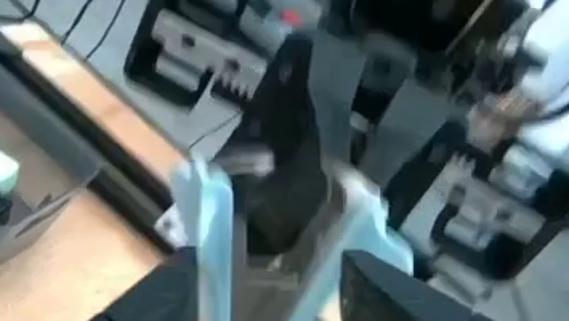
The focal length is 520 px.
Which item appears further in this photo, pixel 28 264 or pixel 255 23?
pixel 28 264

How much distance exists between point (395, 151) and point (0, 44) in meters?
0.48

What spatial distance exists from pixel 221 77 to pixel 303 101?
0.160 ft

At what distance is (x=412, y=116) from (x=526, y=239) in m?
0.08

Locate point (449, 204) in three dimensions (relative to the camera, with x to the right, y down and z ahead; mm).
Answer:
(67, 18, 224)

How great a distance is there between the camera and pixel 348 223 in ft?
0.41

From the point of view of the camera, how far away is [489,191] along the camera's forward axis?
0.725ft

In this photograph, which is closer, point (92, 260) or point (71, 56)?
point (92, 260)

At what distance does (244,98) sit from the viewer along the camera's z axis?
8.54 inches

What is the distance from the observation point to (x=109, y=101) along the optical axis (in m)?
0.62

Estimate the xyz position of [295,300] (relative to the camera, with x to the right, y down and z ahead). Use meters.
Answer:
(0.002, 0.035, 0.129)

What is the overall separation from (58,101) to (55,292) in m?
0.23

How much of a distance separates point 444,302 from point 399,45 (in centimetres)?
15.4

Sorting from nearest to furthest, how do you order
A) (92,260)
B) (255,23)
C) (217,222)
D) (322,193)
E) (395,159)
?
1. (217,222)
2. (322,193)
3. (395,159)
4. (255,23)
5. (92,260)

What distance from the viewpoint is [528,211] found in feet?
0.72

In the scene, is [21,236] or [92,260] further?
[92,260]

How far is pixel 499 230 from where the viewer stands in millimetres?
225

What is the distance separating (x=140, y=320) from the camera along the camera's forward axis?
7.1cm

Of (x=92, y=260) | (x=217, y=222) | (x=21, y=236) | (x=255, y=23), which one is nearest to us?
(x=217, y=222)

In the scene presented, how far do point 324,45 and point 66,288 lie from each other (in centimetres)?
30.6

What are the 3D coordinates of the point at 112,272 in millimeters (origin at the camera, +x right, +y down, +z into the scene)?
(-149, 97, 434)

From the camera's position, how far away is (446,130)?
7.72 inches

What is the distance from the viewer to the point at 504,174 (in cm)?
21.9
